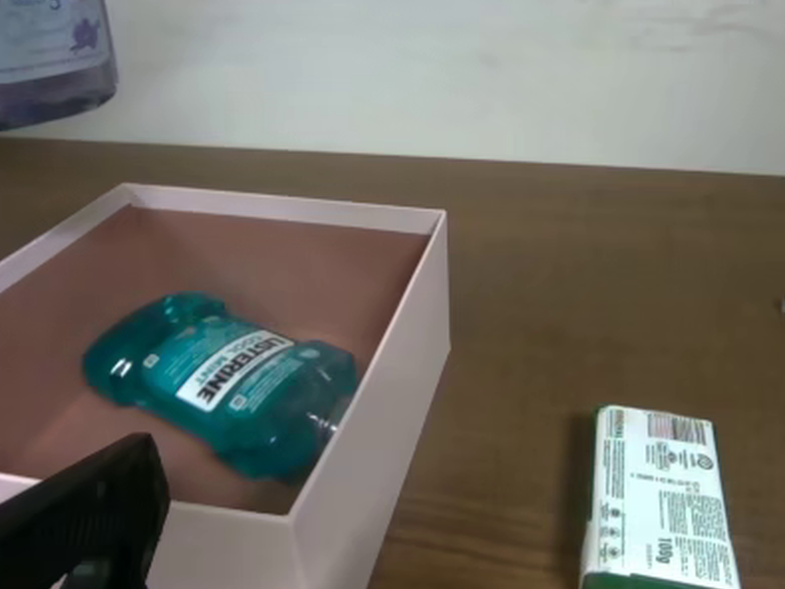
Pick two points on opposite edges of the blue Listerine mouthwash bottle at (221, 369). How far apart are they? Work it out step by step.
True size ~ 6.4 cm
Endpoints: (191, 431), (246, 321)
Size in pixels = sqrt((246 - 191)**2 + (431 - 321)**2) = 123 px
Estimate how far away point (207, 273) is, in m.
0.387
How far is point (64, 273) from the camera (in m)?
0.347
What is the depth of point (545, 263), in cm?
47.1
